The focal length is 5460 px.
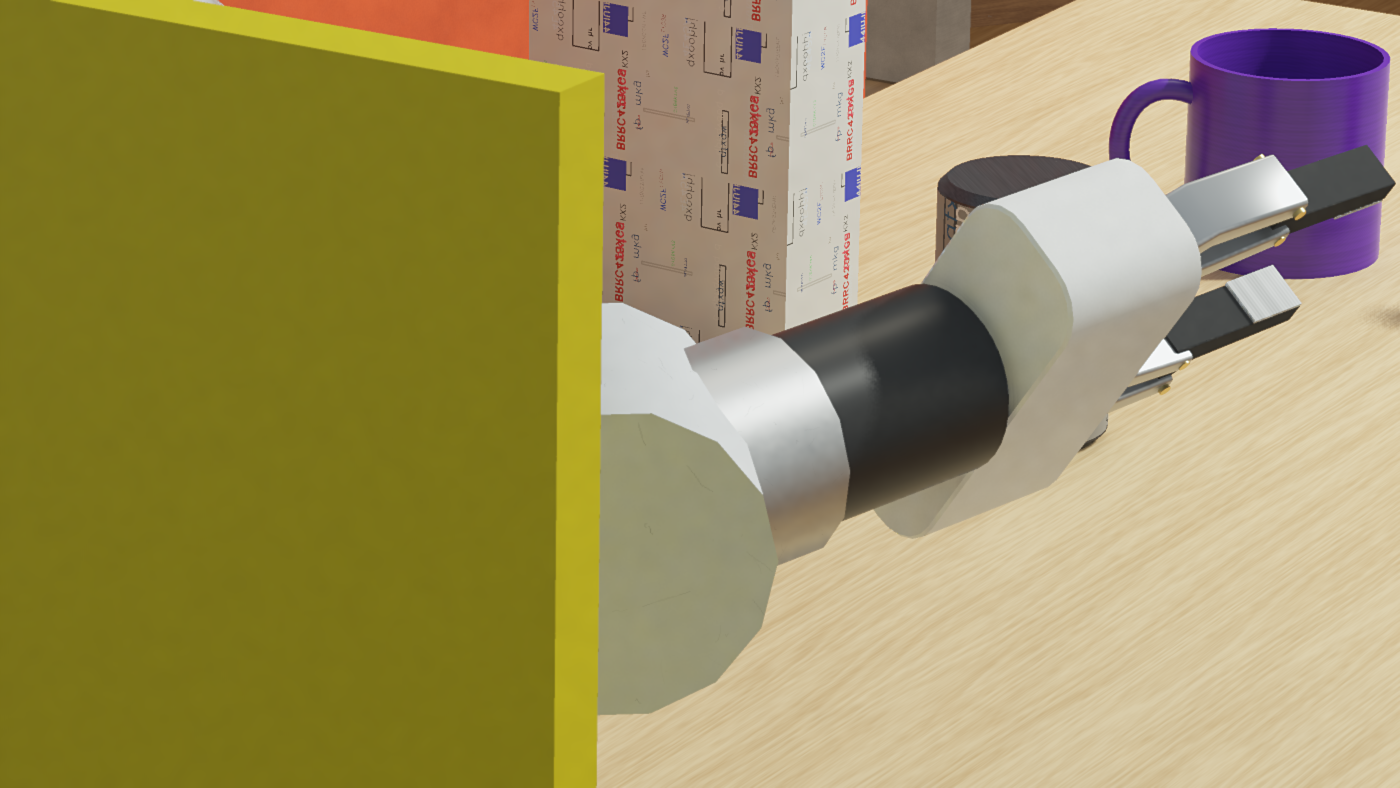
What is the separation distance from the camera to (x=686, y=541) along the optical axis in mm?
1639

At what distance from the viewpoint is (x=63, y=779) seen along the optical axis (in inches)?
56.00

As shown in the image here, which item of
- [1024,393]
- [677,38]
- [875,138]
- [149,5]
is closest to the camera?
[149,5]

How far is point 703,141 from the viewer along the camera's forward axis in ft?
7.663

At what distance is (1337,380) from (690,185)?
0.952ft

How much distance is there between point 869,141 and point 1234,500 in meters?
0.526

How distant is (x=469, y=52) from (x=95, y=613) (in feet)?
0.628

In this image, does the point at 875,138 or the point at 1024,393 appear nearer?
the point at 1024,393

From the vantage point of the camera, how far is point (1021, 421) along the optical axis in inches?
69.61

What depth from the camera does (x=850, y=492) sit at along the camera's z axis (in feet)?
5.638

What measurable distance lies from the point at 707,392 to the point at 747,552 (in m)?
0.063

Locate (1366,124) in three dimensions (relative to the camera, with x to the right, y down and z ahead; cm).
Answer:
(30.1, -12.2, 246.9)

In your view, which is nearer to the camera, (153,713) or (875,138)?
(153,713)

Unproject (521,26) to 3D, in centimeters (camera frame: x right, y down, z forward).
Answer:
(-9.1, -18.8, 278.7)

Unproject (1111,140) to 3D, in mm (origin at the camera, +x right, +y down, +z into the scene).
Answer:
(188, -116, 2494)

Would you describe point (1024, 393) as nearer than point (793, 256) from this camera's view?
Yes

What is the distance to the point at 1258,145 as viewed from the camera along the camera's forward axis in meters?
2.461

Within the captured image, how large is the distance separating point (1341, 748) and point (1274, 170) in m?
0.248

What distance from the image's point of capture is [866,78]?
222.69 inches

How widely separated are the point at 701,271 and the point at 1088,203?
62.0cm

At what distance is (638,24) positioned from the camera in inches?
92.11

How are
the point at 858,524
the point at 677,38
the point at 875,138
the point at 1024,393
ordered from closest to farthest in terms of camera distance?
1. the point at 1024,393
2. the point at 858,524
3. the point at 677,38
4. the point at 875,138

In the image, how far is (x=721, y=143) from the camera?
2.331 metres
